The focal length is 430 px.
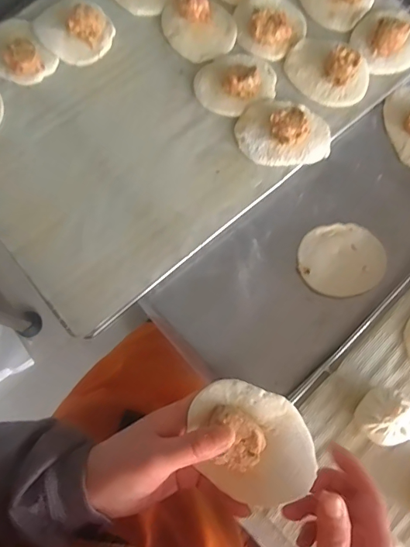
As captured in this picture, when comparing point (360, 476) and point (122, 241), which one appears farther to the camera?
point (122, 241)

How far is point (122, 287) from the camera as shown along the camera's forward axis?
498 millimetres

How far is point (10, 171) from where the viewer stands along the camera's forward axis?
1.709 ft

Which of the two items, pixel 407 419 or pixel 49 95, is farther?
pixel 49 95

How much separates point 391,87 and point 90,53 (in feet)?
1.251

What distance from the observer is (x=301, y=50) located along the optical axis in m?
0.565

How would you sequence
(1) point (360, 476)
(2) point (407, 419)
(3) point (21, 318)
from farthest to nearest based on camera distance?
(3) point (21, 318) > (2) point (407, 419) > (1) point (360, 476)

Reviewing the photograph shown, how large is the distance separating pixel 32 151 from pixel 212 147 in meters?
0.217

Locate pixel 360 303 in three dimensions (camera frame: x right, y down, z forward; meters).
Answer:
(0.183, 0.036, 0.508)

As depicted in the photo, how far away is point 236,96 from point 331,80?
12.0cm

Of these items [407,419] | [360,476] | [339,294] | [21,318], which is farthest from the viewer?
[21,318]

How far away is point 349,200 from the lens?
54.6 centimetres

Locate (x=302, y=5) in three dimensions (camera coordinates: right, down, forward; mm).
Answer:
(127, -347, 585)

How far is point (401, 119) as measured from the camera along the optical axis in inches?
21.96

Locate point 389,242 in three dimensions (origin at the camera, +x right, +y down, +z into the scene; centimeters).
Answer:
(23.0, -3.8, 54.0)

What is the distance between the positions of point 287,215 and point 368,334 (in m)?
0.171

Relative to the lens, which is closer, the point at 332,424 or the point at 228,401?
the point at 228,401

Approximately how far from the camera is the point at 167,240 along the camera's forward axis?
512 mm

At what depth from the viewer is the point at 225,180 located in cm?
52.5

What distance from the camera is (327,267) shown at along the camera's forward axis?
20.29 inches

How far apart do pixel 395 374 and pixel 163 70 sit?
456 mm

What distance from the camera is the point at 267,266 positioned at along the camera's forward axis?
20.43 inches

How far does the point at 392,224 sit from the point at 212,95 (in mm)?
275
